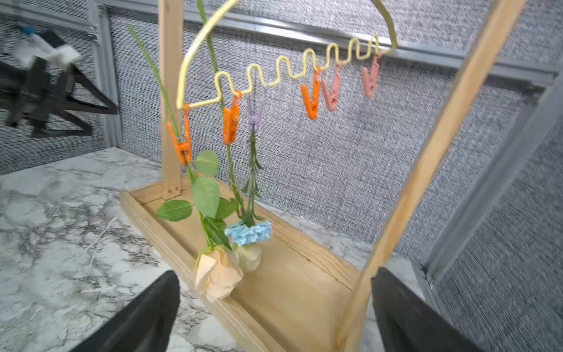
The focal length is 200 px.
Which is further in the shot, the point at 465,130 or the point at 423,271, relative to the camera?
the point at 423,271

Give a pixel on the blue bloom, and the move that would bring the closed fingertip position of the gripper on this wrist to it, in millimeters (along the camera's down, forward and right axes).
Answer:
[247, 232], offset (37, 212, -44)

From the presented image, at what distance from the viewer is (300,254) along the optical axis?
1.620 ft

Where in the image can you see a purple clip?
(254, 120)

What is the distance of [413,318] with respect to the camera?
65 mm

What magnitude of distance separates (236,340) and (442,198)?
53.2 centimetres

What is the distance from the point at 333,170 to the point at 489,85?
35.3 cm

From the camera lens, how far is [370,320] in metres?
0.07

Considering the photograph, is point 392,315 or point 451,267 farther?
point 451,267

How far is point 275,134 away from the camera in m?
0.60

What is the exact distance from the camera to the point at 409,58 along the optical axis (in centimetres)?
40.6

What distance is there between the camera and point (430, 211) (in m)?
0.49

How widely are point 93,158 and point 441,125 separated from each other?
98.3 centimetres

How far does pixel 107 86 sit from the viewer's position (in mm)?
749

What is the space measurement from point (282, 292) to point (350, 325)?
36.0cm

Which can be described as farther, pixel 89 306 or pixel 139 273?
pixel 139 273

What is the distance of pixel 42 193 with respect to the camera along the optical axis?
517 millimetres

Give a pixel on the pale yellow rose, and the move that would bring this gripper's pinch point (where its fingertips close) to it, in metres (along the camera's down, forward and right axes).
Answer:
[250, 257], offset (0.092, 0.260, -0.046)

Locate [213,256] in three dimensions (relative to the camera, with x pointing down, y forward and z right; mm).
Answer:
(111, 276, -88)

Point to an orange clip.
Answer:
[184,145]

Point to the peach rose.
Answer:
[218,277]

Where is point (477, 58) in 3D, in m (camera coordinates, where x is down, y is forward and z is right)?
(-0.087, 0.162, 0.167)
